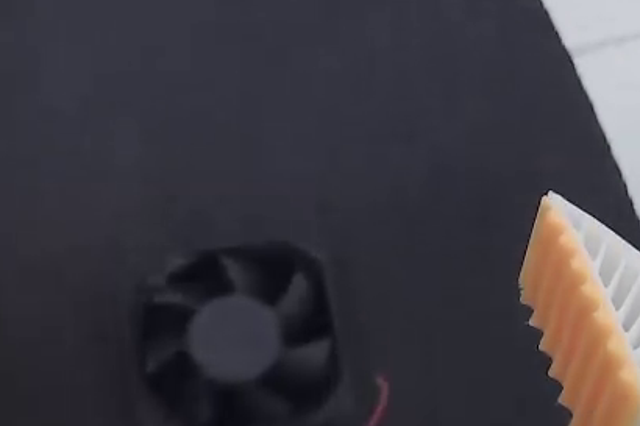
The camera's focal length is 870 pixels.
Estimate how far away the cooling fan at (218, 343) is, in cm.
39.9
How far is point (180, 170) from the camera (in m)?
0.456
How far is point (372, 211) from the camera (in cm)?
42.9
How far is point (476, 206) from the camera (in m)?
0.421
